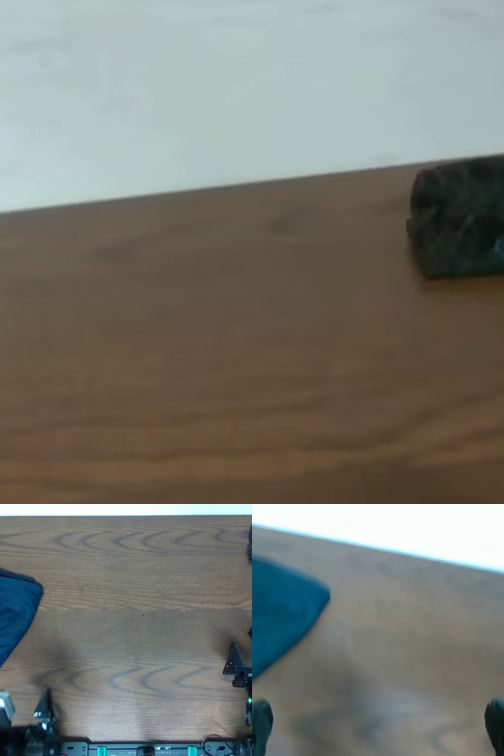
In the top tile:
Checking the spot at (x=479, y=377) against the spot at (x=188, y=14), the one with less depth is the spot at (x=479, y=377).
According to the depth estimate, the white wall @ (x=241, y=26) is 54.5cm from the camera.
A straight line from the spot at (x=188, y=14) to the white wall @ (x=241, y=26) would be 4.2cm long.
